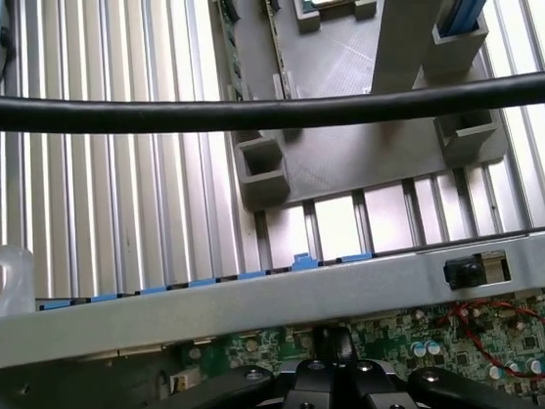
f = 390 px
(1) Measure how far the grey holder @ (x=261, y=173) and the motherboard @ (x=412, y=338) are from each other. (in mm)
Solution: 154
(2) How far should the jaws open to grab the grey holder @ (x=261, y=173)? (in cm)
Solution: 3.3
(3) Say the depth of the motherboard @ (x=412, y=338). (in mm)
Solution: 263
